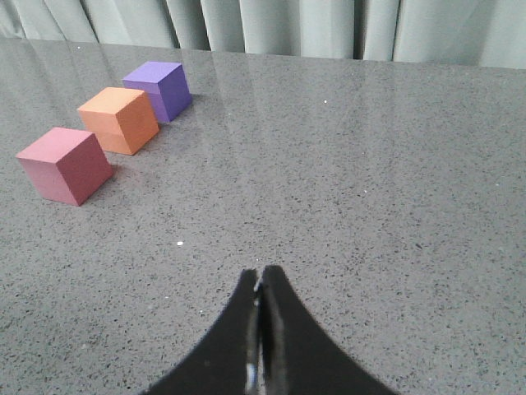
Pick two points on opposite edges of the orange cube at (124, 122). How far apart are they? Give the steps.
Physical span ≈ 8.8 cm
Endpoints: (101, 90), (142, 146)
Span in pixels = sqrt((142 - 101)^2 + (146 - 90)^2) = 69 px
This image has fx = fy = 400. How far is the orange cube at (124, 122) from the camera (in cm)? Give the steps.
Depth = focal length * physical span / span in pixels = 400 * 8.8 / 69 = 51.0 cm
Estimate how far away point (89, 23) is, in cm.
85.9
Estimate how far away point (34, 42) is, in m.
0.94
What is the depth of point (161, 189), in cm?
45.1
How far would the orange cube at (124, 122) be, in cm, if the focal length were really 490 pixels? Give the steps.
Depth = focal length * physical span / span in pixels = 490 * 8.8 / 69 = 62.5 cm
